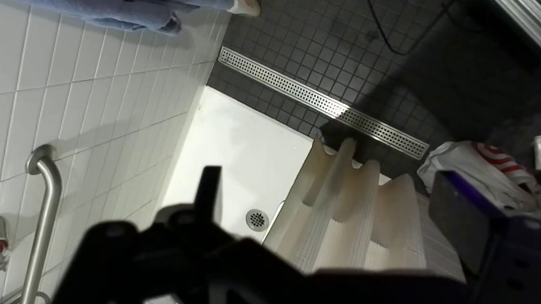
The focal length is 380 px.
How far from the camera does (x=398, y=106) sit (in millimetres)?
1562

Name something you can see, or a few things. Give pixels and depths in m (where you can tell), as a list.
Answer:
- plastic bag (487,176): 1.327 m
- cable (378,25)

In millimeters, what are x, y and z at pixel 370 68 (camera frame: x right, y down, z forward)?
(405, -339, 1558)

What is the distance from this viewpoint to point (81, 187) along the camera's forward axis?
3.915ft

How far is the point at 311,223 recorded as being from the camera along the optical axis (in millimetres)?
968

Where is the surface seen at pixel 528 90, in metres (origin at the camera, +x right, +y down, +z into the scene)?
(0.928, -0.224, 1.409)

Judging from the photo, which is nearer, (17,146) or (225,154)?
(17,146)

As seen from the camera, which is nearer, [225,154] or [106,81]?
[106,81]

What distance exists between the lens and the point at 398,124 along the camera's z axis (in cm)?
157.8

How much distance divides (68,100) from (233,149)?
3.082 ft

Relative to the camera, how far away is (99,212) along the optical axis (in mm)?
1405

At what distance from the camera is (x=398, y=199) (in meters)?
1.397

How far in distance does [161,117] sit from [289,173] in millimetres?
624

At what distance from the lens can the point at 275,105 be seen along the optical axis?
171.4cm

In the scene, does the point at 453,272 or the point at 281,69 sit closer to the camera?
the point at 453,272

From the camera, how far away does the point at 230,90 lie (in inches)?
69.12

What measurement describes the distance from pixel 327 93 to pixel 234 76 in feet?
1.404

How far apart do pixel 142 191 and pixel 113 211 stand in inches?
7.73
